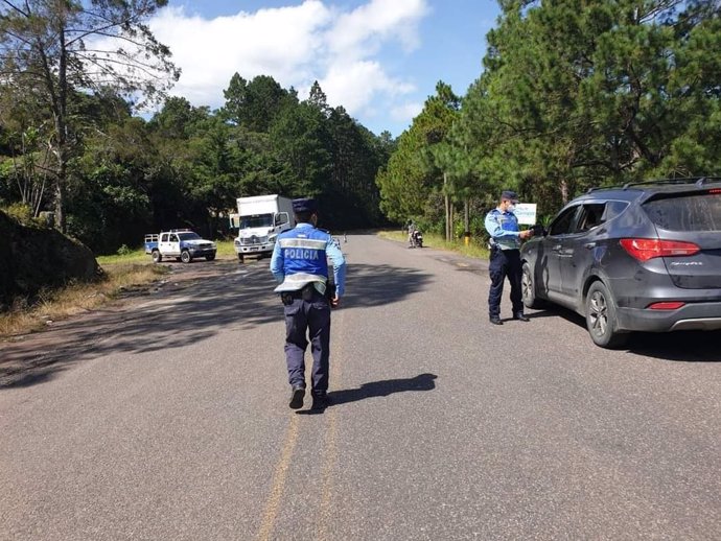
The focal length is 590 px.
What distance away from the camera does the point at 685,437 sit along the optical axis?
13.9 ft

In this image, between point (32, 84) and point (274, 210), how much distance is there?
1472cm

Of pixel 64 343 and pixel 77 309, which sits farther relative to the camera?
pixel 77 309

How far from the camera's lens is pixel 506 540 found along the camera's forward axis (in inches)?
119

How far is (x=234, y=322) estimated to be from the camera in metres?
10.5

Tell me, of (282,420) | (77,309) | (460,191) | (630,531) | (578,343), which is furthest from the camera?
(460,191)

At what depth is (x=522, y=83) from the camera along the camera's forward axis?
656 inches

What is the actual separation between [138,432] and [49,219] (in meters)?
16.2

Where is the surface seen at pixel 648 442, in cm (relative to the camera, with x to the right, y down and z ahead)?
(202, 121, 416)

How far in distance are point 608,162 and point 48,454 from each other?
17.5 meters

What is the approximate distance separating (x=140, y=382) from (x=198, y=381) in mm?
689

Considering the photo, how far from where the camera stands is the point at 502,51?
71.7 feet

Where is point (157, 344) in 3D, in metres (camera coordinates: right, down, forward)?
(-3.05, 1.11, 8.89)

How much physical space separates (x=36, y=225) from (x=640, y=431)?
1623cm

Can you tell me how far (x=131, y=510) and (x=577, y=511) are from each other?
8.50 ft

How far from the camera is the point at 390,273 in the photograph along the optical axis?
18.5 metres

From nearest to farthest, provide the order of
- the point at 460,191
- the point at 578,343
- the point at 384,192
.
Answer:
the point at 578,343 < the point at 460,191 < the point at 384,192

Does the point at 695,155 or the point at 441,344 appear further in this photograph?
the point at 695,155

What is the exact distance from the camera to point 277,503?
11.6 ft

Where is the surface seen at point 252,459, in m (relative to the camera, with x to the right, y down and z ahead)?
(-0.76, 1.33, 4.19)

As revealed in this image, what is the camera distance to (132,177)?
155ft

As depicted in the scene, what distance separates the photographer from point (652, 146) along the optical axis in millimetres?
15742

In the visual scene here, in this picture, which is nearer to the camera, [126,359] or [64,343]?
[126,359]
